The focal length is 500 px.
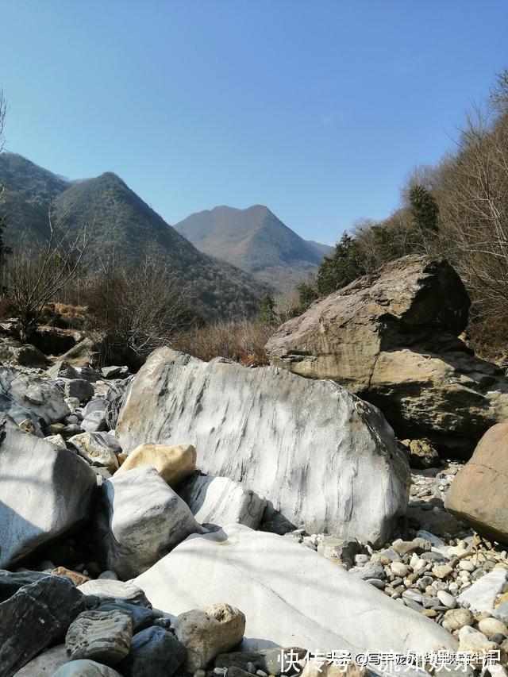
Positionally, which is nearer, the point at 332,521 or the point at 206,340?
the point at 332,521

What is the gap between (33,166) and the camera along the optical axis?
203 ft

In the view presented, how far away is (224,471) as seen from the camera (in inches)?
153

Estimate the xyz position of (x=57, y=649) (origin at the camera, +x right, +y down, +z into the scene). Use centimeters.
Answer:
(-69, 109, 176)

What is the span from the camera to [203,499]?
3529 mm

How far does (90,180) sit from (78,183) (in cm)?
134

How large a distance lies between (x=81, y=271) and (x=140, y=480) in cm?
1209

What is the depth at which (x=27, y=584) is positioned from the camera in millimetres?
1920

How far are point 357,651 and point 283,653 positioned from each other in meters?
0.38

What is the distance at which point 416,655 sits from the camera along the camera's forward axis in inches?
81.6

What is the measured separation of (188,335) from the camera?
48.2ft

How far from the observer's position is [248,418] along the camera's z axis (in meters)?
4.05

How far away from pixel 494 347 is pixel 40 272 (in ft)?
30.8

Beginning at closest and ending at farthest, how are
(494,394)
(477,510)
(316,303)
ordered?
1. (477,510)
2. (494,394)
3. (316,303)

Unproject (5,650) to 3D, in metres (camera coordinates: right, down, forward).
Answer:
(-0.81, 1.02, 1.65)

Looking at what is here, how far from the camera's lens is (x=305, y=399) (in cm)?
395

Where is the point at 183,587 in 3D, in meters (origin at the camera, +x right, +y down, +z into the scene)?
(-0.34, 1.22, 2.47)

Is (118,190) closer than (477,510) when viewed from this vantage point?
No

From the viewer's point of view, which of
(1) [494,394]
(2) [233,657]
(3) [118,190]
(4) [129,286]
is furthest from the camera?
(3) [118,190]

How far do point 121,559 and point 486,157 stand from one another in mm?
8444

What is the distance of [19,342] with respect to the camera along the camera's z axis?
388 inches

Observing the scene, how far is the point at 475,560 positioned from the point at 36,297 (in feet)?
32.8

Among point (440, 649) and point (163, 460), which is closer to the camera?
point (440, 649)
